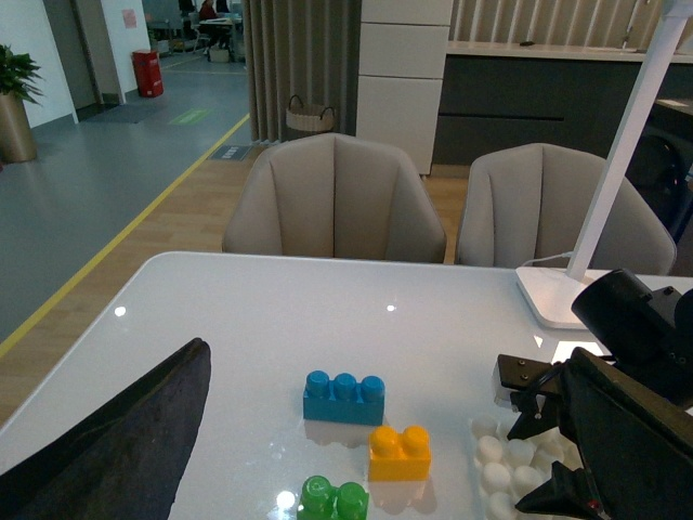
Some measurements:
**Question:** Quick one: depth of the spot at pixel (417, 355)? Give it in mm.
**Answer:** 632 millimetres.

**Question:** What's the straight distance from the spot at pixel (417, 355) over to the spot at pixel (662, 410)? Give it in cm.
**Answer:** 56.8 centimetres.

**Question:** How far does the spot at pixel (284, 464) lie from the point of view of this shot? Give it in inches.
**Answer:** 18.7 inches.

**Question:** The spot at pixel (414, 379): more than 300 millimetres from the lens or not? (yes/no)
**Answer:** Yes.

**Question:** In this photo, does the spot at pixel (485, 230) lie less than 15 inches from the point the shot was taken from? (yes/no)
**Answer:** No.

